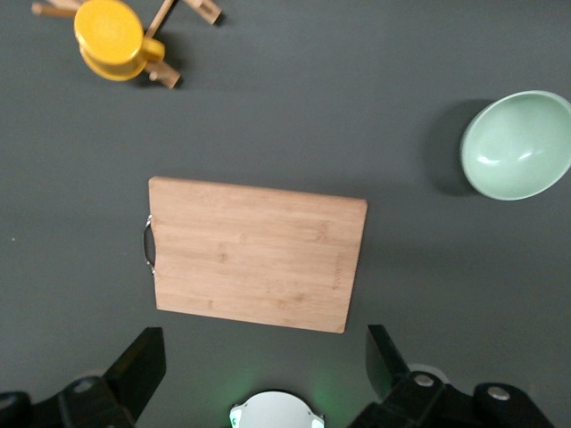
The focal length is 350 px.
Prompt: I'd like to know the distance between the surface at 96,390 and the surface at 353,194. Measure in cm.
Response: Somewhere around 45.0 centimetres.

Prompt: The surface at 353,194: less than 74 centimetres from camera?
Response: yes

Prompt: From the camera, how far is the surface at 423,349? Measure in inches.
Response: Around 23.7 inches.

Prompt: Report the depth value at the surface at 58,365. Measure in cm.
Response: It's 68.8 centimetres away.

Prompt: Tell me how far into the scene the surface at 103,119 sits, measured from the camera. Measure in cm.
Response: It's about 50.9 centimetres away.

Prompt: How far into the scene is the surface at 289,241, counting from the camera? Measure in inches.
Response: 21.1 inches, roughly.

